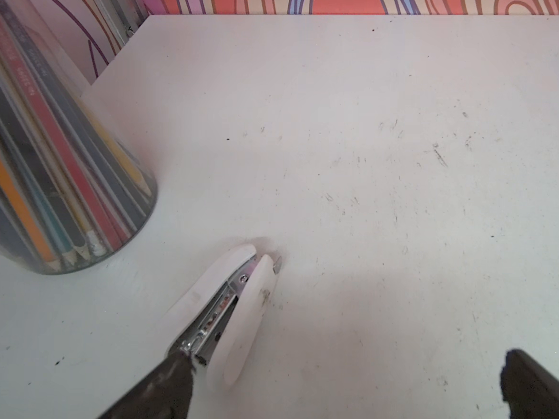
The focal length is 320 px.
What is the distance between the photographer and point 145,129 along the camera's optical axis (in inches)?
11.20

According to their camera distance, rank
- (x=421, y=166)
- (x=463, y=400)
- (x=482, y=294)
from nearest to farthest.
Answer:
(x=463, y=400) → (x=482, y=294) → (x=421, y=166)

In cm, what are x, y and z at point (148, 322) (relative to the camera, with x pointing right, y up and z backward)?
(-6.5, -5.5, -19.1)

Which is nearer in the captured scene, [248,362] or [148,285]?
[248,362]

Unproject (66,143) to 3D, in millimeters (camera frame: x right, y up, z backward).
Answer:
(-100, 31, -180)

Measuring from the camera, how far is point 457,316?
0.154 metres

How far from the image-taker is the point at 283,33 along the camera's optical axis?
0.342 m

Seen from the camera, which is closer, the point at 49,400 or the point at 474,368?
the point at 474,368

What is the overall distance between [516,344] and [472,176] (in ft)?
0.335

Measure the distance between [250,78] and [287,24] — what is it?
0.323ft

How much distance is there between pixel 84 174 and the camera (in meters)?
0.190

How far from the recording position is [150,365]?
178 mm

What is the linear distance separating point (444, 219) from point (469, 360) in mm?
76

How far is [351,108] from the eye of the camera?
0.256 m

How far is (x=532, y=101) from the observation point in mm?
224

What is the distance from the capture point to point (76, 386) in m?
0.181

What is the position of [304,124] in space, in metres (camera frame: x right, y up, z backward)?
(0.022, 0.064, -0.255)

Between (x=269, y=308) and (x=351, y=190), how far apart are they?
8.7 cm

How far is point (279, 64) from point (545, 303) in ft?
0.910

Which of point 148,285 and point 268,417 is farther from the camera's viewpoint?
point 148,285

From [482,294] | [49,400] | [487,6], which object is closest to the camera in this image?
[482,294]

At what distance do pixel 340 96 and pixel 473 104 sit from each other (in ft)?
0.367

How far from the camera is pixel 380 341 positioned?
157 mm
